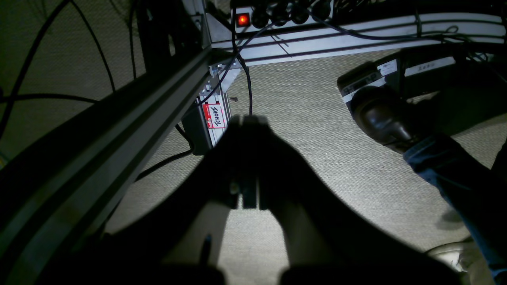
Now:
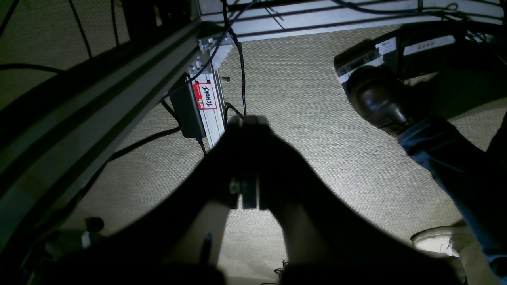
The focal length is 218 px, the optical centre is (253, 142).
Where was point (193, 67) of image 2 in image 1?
[203, 89]
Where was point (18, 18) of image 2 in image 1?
[42, 45]
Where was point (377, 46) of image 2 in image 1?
[378, 67]
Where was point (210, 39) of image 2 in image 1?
[219, 65]
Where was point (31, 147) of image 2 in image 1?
[71, 179]
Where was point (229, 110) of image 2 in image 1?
hidden
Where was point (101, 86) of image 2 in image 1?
[127, 120]
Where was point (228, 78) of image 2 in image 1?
[236, 98]
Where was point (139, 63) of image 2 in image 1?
[158, 95]
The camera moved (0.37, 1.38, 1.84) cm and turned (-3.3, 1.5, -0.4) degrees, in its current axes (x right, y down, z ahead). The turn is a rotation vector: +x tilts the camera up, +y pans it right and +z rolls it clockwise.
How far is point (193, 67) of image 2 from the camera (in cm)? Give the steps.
Same point in image 1: (203, 89)
Lens distortion: small
With the camera's turn undone = (203, 89) rotated by (3.3, -1.5, 0.4) degrees = (197, 75)
Parallax in y = 75 - 67 = 8 px, too small to triangulate
Estimated depth ≈ 49.2 cm
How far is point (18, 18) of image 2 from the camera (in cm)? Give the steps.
Same point in image 1: (42, 45)
Lens distortion: too large to triangulate
Estimated depth ≈ 55.6 cm
